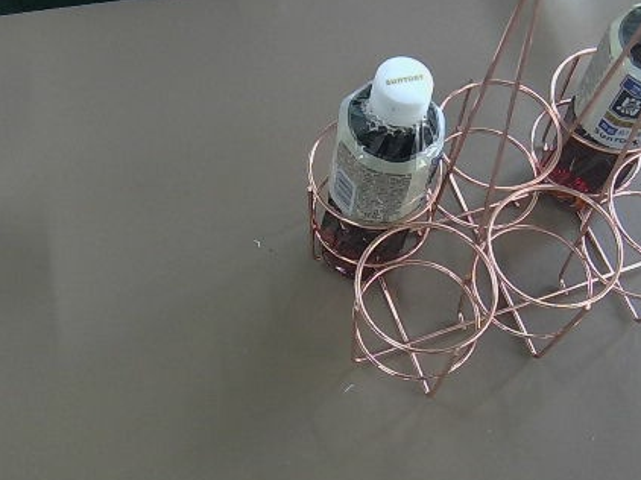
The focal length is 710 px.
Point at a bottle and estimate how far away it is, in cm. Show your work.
Location: (389, 148)
Edge pixels: (333, 159), (433, 175)
Size in pixels = √((433 − 333)² + (175 − 159)²) = 101 px
True size ≈ 5.8 cm
Distance from the camera = focal length × true size / size in pixels = 710 × 5.8 / 101 = 40.8 cm
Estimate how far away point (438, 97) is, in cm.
61.4
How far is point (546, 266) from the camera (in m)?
0.563
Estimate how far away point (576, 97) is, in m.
0.498
